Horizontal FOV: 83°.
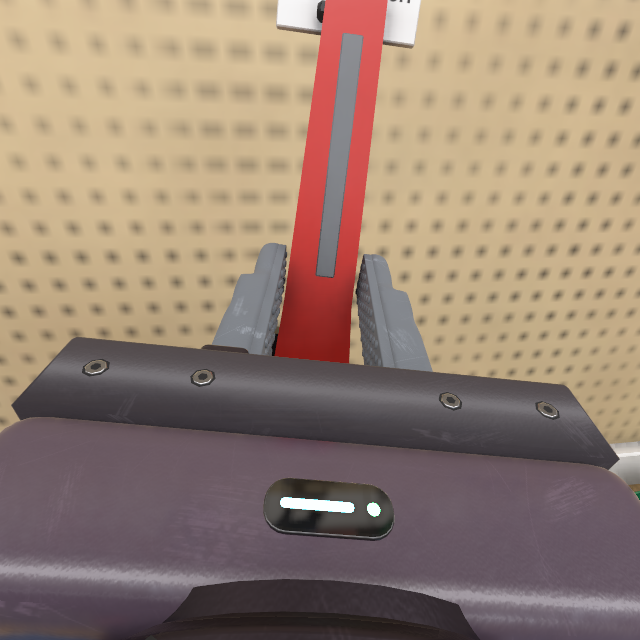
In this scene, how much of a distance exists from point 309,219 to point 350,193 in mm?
19

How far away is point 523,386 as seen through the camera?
8.0 centimetres

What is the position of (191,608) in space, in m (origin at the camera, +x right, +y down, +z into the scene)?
(-0.015, 0.034, 0.042)

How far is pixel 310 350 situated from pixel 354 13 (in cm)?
13.0

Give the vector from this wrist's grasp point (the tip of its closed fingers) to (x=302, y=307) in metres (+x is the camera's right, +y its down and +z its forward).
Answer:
(-0.009, 0.018, -0.009)

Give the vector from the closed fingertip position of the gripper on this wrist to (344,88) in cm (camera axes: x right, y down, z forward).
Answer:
(0.8, -6.5, -2.6)

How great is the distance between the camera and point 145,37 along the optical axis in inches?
9.84

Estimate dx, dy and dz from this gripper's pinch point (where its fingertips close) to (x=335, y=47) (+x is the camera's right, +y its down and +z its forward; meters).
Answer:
(0.005, -0.078, -0.029)

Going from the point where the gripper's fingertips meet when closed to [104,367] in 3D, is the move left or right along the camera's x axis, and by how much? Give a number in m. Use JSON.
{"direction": "left", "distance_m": 0.043}

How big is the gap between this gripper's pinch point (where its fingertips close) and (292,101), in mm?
188

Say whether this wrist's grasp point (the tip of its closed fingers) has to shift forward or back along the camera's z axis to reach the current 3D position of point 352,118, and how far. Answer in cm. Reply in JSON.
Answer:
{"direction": "back", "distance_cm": 2.4}

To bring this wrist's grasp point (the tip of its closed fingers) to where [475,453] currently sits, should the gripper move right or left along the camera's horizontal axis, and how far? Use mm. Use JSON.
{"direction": "right", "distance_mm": 28}

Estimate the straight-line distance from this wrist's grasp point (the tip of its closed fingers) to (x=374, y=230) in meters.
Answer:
0.188

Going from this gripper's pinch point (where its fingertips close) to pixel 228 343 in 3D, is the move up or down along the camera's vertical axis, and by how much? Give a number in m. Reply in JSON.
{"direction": "down", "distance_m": 0.030}

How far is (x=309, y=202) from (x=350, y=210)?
1.7cm

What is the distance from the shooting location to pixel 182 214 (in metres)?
0.306

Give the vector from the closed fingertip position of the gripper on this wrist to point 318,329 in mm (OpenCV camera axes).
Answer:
(-2, 27, -7)

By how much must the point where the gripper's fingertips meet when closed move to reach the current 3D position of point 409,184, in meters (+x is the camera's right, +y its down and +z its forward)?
(0.078, -0.097, 0.155)

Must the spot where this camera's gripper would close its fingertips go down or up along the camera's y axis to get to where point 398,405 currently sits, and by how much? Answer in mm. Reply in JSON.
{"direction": "down", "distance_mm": 40}

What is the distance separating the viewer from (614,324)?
420mm
